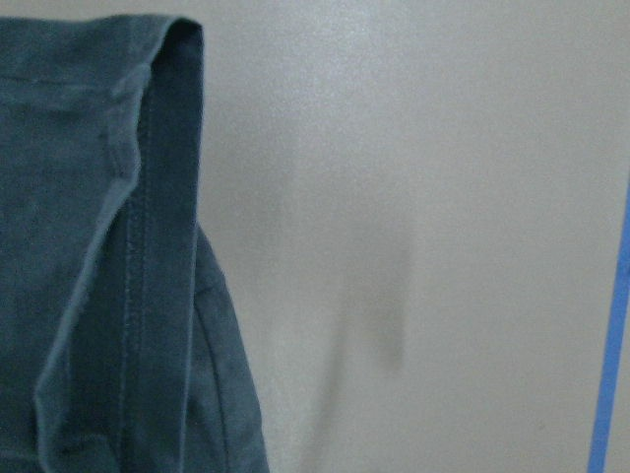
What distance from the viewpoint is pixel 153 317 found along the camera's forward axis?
165 mm

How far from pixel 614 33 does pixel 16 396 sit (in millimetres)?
312

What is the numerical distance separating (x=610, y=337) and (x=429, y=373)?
103 millimetres

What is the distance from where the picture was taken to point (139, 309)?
0.165m

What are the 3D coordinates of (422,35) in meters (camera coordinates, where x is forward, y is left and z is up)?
(0.209, -0.049, 0.091)

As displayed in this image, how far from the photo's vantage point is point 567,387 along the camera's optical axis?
0.229 metres

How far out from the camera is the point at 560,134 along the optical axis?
0.227 m

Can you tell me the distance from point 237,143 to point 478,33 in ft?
0.417

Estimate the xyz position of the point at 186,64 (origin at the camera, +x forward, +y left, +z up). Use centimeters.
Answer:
(16.8, 4.8, 6.3)

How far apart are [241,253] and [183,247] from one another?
0.028m

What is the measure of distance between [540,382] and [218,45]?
217 millimetres

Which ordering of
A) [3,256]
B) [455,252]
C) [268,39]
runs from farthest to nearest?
[455,252] → [268,39] → [3,256]

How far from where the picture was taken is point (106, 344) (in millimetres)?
165

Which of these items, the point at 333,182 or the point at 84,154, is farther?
the point at 333,182

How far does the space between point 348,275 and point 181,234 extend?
7.4 centimetres

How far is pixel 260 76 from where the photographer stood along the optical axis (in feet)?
0.623

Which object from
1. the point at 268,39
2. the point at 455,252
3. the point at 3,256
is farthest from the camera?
the point at 455,252

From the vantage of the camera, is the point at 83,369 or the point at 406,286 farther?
the point at 406,286

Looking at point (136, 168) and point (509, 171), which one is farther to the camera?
point (509, 171)

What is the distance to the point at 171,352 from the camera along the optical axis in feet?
0.539

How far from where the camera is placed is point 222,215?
18.7cm

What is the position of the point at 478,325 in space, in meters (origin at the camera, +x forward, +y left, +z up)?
(0.216, -0.077, -0.043)

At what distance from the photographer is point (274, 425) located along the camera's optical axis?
0.192 metres
